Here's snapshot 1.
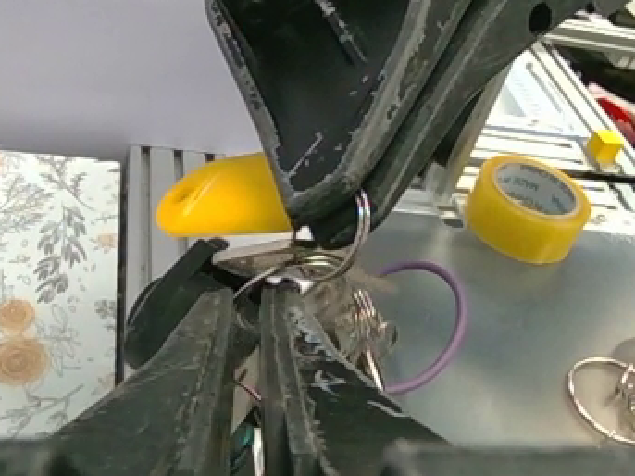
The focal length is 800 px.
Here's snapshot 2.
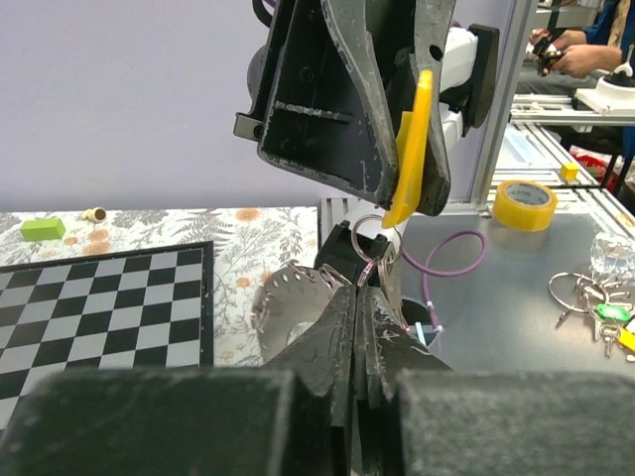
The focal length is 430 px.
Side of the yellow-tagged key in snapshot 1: left.
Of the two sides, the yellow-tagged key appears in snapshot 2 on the right.
